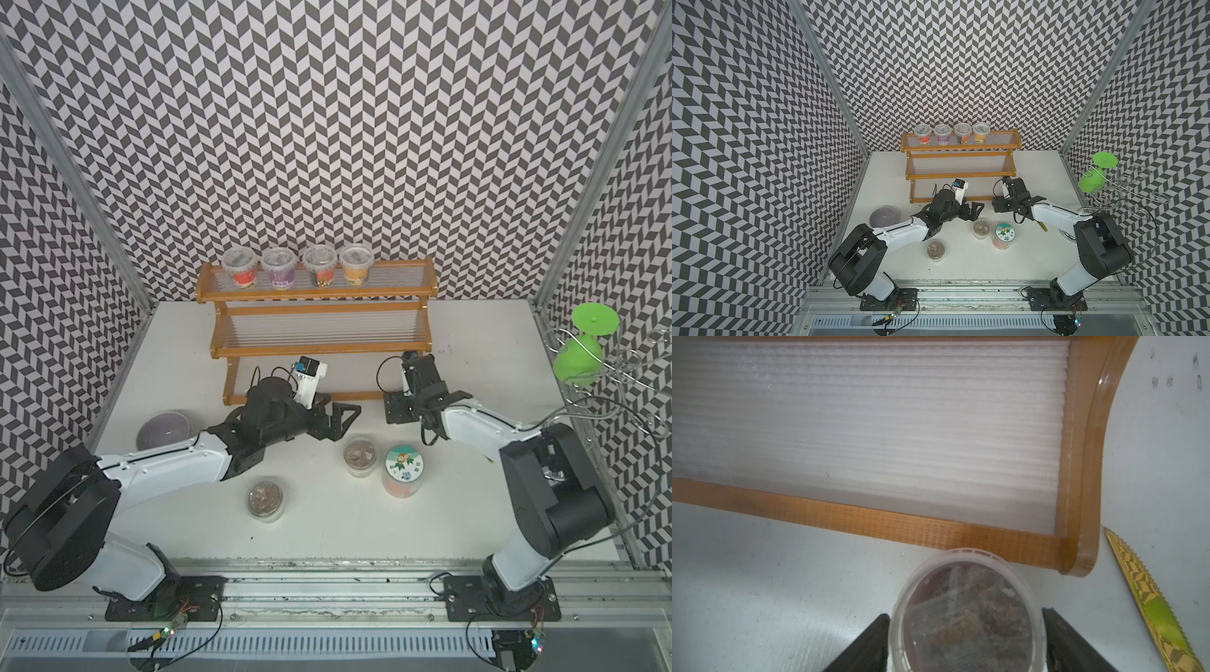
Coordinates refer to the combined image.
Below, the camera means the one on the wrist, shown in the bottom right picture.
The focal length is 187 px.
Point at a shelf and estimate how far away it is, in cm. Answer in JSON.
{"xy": [875, 522], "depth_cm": 15.0}
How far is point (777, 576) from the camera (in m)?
0.172
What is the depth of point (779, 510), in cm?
16.4
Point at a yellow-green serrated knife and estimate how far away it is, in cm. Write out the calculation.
Position in the image: (1151, 603)
Endpoints: (1138, 609), (1163, 596)
Size in pixels = √((1163 − 1138)² + (609 − 596)²) = 28 px
Physical size ≈ 1.9 cm
Distance = focal length × physical size ÷ size in pixels = 187 × 1.9 ÷ 28 = 12.7 cm
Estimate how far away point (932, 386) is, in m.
0.182
